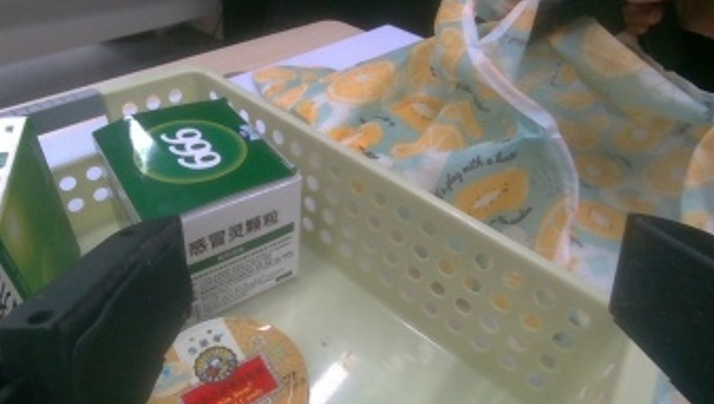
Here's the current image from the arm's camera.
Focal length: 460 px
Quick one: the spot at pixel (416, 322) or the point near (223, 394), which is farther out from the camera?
spot at pixel (416, 322)
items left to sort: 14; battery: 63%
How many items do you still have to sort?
I still have 14 items left to sort.
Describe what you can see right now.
A pale green plastic basket with round holes holds a green and white box marked 999, part of another green box and a round item with a red label, with a fruit-patterned cloth bag lying beside the basket and dark gripper jaws at the edges.
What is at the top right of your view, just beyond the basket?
A fabric bag with an orange fruit print.
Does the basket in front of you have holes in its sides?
Yes, its sides are dotted with round holes.
